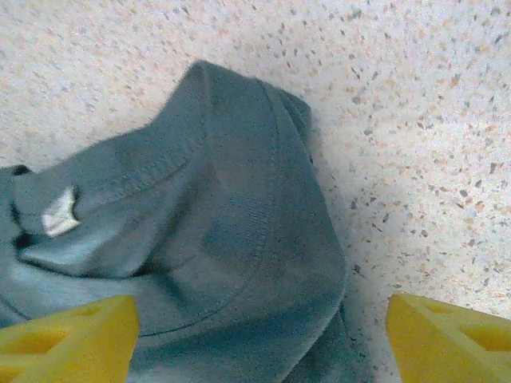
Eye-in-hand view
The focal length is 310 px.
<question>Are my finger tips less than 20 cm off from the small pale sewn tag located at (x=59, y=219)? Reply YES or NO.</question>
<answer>YES</answer>
